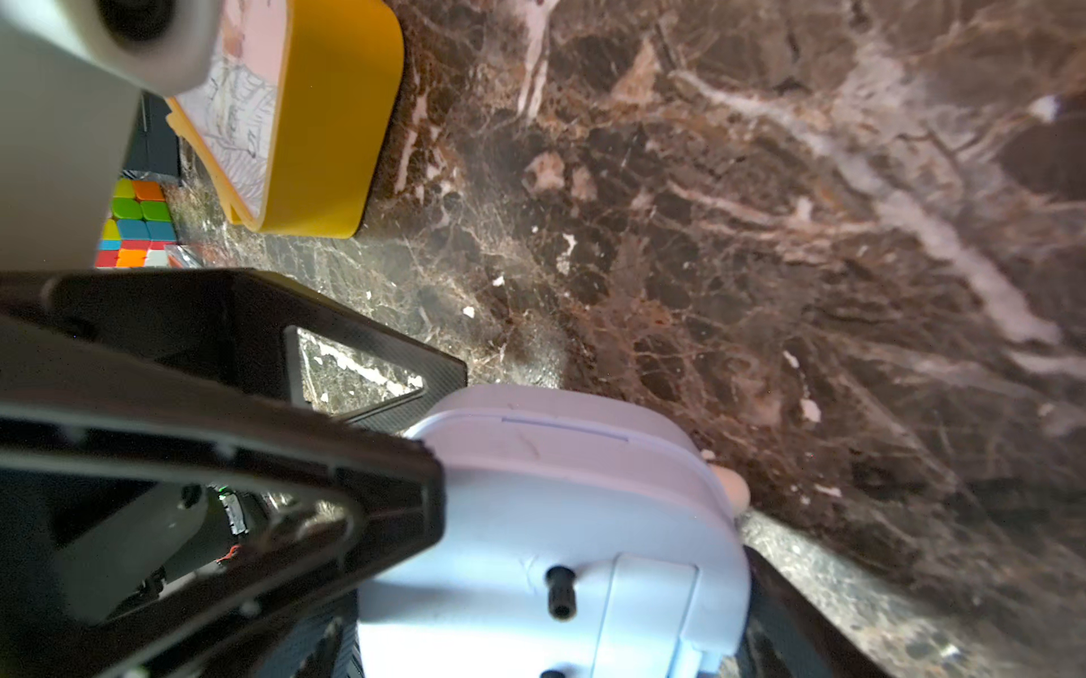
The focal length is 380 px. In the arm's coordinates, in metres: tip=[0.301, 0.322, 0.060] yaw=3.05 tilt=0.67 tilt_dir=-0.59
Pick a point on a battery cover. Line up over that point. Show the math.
Battery cover: pixel (649, 611)
Spot straight below the gripper: (540, 565)
Offset right in the image ≈ 0.027 m
Offset up in the image ≈ 0.002 m
Image right, in the arm's axes = (cos(yaw), sin(yaw)) = (cos(3.05), sin(3.05)) = (-0.996, 0.091)
Image up, in the arm's axes = (-sin(yaw), cos(yaw)) = (-0.091, -0.996)
Move = offset right × image right + offset up × image up = 0.027 × (-0.996, 0.091) + 0.002 × (-0.091, -0.996) = (-0.027, 0.000) m
Goal = tip + move = (0.301, 0.322) + (-0.027, 0.000) = (0.274, 0.322) m
Distance to move = √((-0.027)² + 0.000²) = 0.027 m
Lined up before the move (within 0.02 m)? 0.027 ≥ 0.02, so no
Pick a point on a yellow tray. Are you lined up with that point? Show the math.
Yellow tray: pixel (328, 128)
Spot straight below the gripper: (540, 565)
Offset right in the image ≈ -0.110 m
Offset up in the image ≈ 0.120 m
Image right, in the arm's axes = (cos(yaw), sin(yaw)) = (cos(3.05), sin(3.05)) = (-0.996, 0.091)
Image up, in the arm's axes = (-sin(yaw), cos(yaw)) = (-0.091, -0.996)
Move = offset right × image right + offset up × image up = -0.110 × (-0.996, 0.091) + 0.120 × (-0.091, -0.996) = (0.099, -0.130) m
Goal = tip + move = (0.301, 0.322) + (0.099, -0.130) = (0.400, 0.192) m
Distance to move = √(0.099² + (-0.130)²) = 0.163 m
Lined up (within 0.02 m)? 0.163 ≥ 0.02, so no
